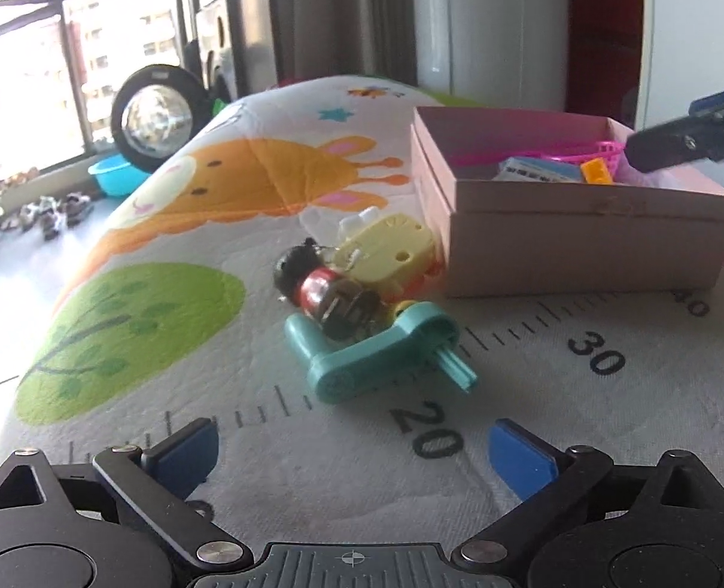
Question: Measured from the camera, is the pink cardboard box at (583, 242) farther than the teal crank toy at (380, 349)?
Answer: yes

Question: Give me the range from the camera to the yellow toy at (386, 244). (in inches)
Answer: approx. 9.6 inches

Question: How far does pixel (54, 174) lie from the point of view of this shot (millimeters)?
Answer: approx. 1986 millimeters

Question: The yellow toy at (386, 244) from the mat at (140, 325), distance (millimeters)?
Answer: approx. 145 millimeters

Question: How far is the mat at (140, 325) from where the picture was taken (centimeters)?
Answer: approx. 23.1 centimeters

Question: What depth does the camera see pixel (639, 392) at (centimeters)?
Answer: approx. 17.7 centimeters

